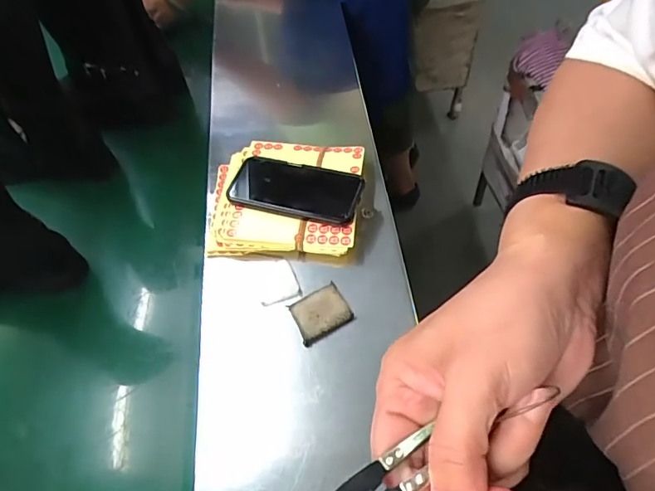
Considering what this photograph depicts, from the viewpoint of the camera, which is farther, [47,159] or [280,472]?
[47,159]

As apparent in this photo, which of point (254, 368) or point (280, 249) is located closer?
point (254, 368)

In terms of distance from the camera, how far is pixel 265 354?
52.3 cm

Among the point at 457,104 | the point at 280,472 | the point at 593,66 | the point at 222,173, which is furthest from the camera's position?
the point at 457,104

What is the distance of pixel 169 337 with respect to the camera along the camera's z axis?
830 mm

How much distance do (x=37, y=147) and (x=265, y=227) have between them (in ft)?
1.142

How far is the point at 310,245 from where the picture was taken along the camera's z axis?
57.6 cm

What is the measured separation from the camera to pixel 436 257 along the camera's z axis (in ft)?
5.160

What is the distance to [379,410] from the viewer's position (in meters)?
0.207

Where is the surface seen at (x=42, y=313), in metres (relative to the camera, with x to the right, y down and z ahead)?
(-0.345, 0.083, 0.583)

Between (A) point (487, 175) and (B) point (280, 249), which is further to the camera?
(A) point (487, 175)

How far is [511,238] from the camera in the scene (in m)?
0.223

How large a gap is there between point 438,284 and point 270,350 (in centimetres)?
109.1

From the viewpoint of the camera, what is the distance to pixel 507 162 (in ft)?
4.411

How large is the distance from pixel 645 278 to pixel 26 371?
0.614 metres

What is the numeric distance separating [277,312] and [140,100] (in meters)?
0.389

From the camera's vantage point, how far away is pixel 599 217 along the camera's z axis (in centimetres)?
22.6

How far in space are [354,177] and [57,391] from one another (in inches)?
17.40

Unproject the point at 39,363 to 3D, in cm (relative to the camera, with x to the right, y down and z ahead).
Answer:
(-34.2, 14.0, 57.1)

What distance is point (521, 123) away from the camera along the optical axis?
4.370 ft

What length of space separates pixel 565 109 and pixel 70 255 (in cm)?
57.2

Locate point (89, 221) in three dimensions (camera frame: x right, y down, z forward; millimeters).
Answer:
(-374, -37, 756)

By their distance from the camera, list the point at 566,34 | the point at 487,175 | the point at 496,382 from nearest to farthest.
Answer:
the point at 496,382
the point at 566,34
the point at 487,175
